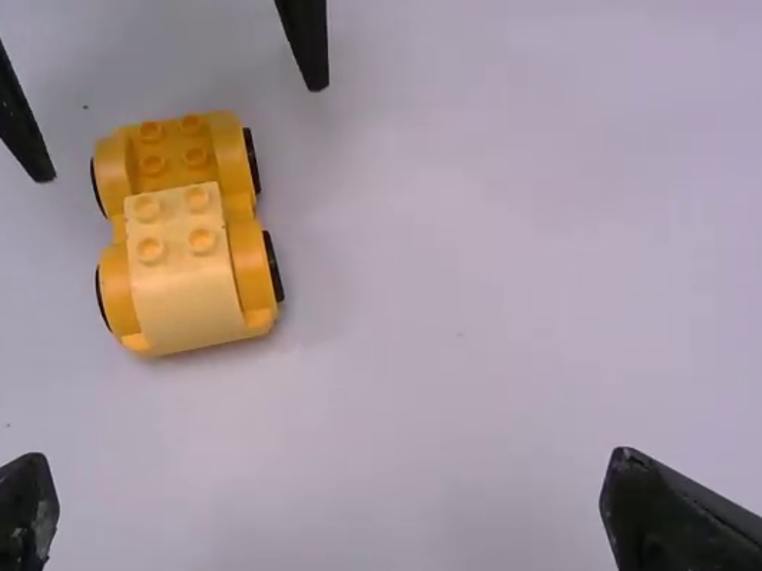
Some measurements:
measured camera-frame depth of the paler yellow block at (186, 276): 7 in
